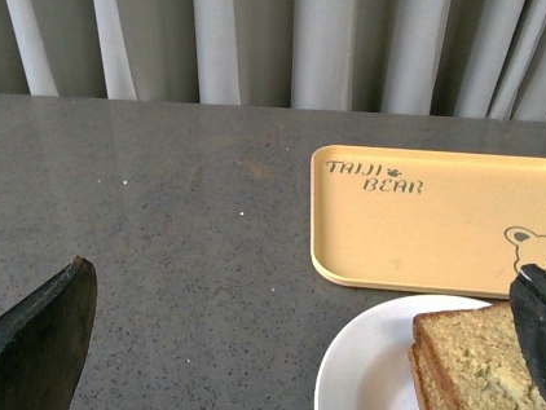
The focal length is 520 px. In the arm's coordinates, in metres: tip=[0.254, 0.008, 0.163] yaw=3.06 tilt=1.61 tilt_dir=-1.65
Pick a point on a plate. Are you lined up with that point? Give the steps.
Plate: pixel (357, 409)
Where the gripper would land if lowered straight down: below the picture
Error right in the picture ≈ 0.066 m
Error up in the picture ≈ 0.141 m
Picture right, in the arm's axes = (cos(yaw), sin(yaw)) = (cos(3.06), sin(3.06)) = (-0.997, 0.082)
Picture up, in the arm's axes = (-sin(yaw), cos(yaw)) = (-0.082, -0.997)
Move = error right * picture right + error up * picture up = 0.066 * (-0.997, 0.082) + 0.141 * (-0.082, -0.997) = (-0.077, -0.135) m
Target = tip + move = (0.254, 0.008) + (-0.077, -0.135) = (0.177, -0.127) m
Distance to move = sqrt((-0.077)^2 + (-0.135)^2) = 0.155 m
Lined up (within 0.02 m)? 0.155 >= 0.02, so no
